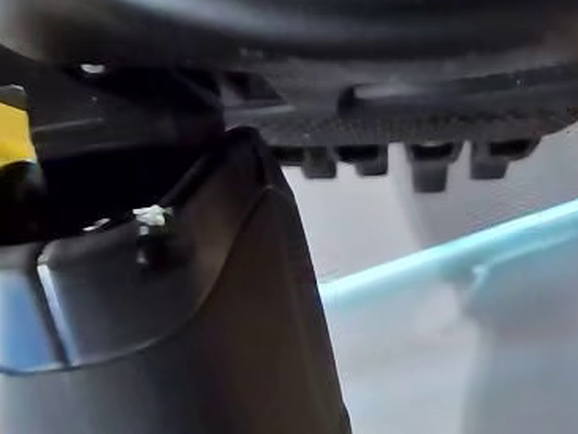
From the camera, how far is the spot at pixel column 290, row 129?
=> around 8.4 centimetres
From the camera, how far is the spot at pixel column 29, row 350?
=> around 5.5 centimetres
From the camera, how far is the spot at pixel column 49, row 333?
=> around 5.4 centimetres
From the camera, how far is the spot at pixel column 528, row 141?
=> around 9.0 centimetres
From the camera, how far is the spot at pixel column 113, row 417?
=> around 5.4 centimetres
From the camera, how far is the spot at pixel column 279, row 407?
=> around 6.8 centimetres
